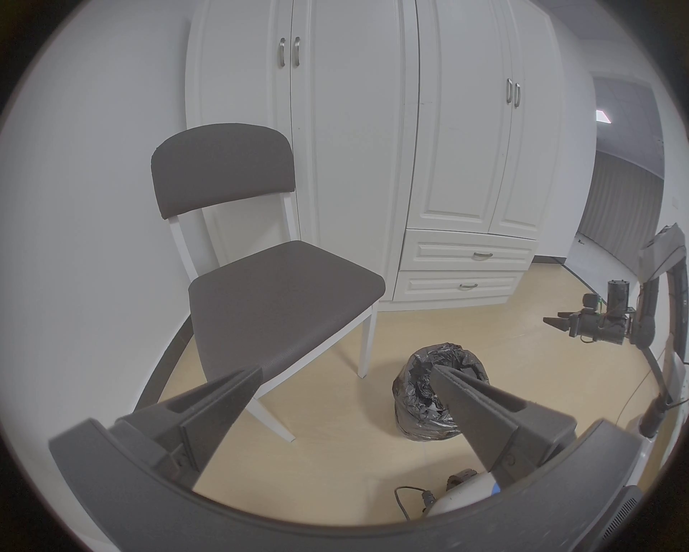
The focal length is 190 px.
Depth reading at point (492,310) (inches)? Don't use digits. Thirty-six inches.
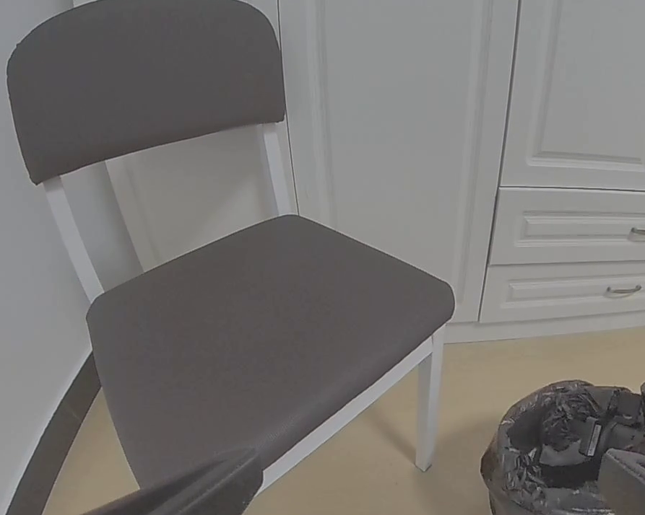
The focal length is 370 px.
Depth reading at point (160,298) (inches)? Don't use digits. Nineteen inches.
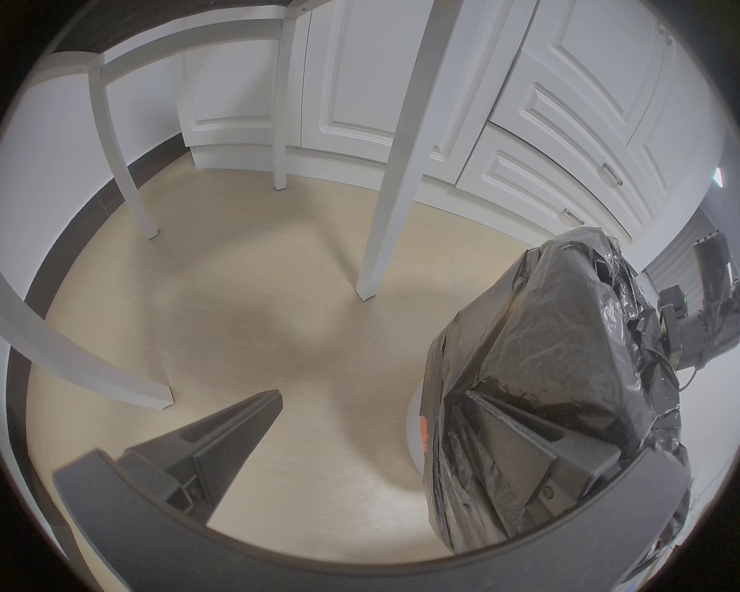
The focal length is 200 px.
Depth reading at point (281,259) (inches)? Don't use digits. Thirteen inches.
